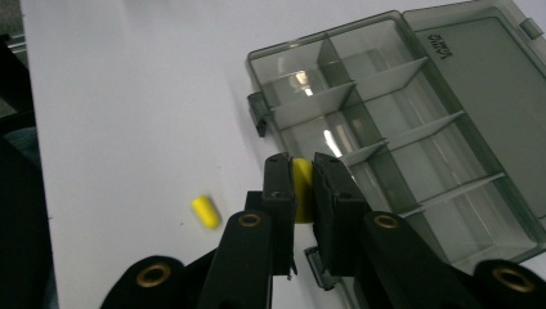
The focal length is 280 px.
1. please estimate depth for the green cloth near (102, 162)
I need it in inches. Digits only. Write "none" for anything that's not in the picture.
none
2. smoky grey compartment box visible?
Yes
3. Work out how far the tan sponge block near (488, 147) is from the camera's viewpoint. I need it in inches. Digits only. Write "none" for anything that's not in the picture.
none
4. what is distance of point (37, 195) to the camera
I need it in inches. Digits only.
10.1
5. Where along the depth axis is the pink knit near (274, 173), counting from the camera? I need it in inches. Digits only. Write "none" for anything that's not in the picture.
none
6. Estimate the camera's range to point (99, 52). I need it in inches. Digits only.
10.1
